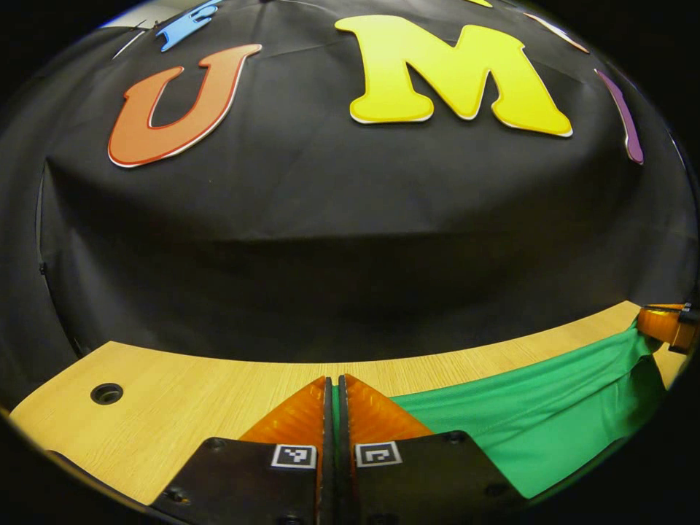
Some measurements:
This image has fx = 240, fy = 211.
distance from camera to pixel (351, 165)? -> 23.9 cm
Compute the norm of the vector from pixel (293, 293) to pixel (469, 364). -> 26.4 cm
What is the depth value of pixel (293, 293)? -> 28.7 cm
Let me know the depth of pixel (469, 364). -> 26.1 cm
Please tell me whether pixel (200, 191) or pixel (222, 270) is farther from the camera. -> pixel (222, 270)
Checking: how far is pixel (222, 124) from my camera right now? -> 21.2 cm
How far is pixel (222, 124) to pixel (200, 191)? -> 10.4 cm
